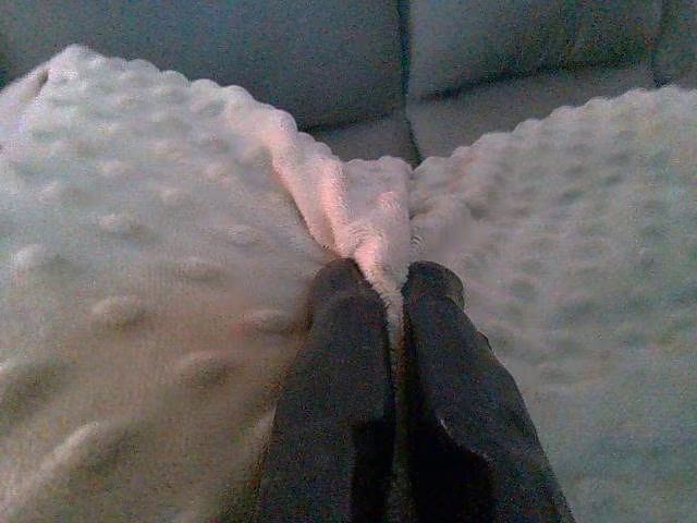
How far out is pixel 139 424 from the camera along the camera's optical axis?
66 millimetres

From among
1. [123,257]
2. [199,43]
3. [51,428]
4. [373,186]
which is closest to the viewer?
[51,428]

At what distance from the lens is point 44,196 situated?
9.2 cm

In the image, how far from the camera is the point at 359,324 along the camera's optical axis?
0.070 metres

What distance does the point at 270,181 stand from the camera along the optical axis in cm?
12.6

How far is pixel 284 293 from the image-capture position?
0.095 m

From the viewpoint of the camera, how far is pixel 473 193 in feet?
0.463

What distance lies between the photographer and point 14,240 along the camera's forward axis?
80 mm

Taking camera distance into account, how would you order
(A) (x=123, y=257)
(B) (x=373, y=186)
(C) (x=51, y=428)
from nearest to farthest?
(C) (x=51, y=428)
(A) (x=123, y=257)
(B) (x=373, y=186)

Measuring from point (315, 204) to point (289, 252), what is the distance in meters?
0.016

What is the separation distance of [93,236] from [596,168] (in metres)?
0.148

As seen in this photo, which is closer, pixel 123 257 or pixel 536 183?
pixel 123 257

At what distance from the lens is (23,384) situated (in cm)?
6.4

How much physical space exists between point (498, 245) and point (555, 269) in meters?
0.017

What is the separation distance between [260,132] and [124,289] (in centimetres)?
7.5

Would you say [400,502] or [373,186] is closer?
[400,502]

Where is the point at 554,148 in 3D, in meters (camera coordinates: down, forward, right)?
(-0.040, 0.157, 0.071)

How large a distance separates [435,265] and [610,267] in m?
0.055

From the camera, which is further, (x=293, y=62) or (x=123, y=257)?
(x=293, y=62)

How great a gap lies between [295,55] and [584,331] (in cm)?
53.0

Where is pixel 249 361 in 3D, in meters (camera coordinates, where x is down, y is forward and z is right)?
(0.018, 0.080, -0.019)

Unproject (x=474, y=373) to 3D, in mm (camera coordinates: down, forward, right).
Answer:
(16, 63, 17)

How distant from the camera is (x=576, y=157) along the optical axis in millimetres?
152
